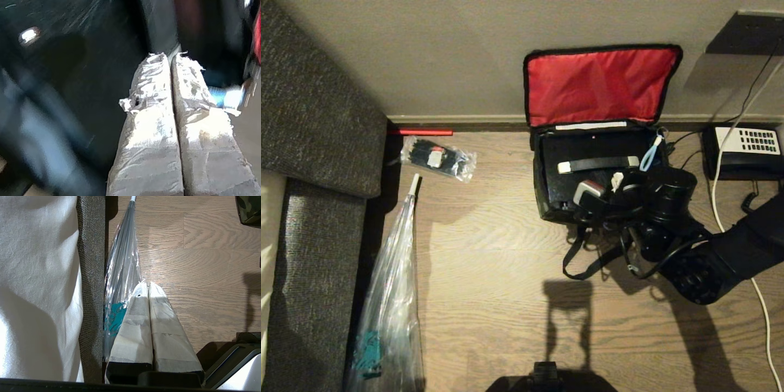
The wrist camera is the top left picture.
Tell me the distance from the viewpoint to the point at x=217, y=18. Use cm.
29.1 cm
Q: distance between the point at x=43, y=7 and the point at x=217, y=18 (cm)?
17.8 cm
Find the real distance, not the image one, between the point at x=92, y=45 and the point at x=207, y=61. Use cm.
14.7 cm
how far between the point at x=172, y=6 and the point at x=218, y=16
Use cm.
9.1 cm
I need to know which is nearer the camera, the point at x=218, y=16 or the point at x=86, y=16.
the point at x=86, y=16
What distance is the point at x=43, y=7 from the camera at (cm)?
18.1 cm
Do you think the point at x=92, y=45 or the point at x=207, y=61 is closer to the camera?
the point at x=92, y=45
